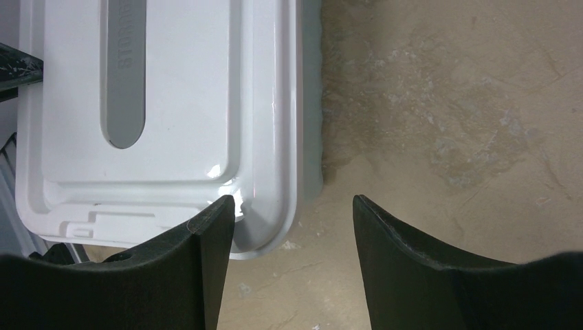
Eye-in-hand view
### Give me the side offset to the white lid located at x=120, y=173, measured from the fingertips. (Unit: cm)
10.7 centimeters to the left

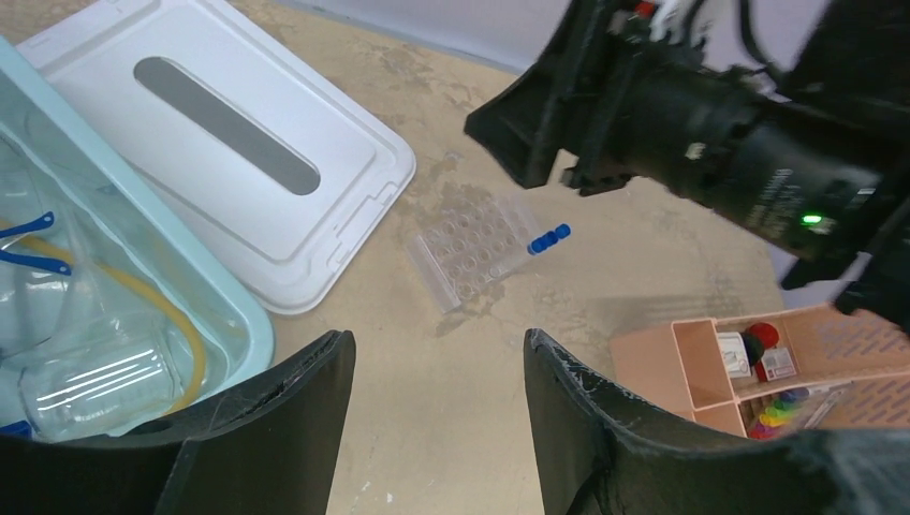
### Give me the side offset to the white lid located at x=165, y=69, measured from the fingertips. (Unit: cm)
23.9 centimeters to the left

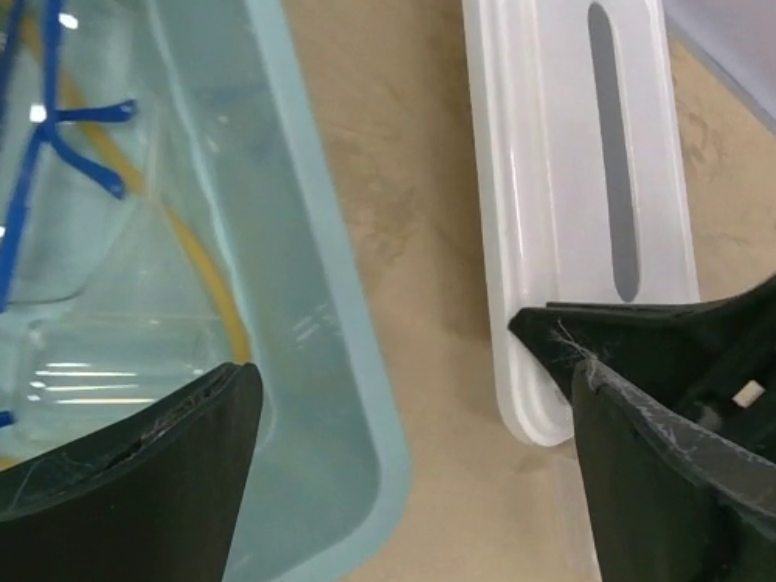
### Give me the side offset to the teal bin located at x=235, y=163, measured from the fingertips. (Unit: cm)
8.4 centimeters to the left

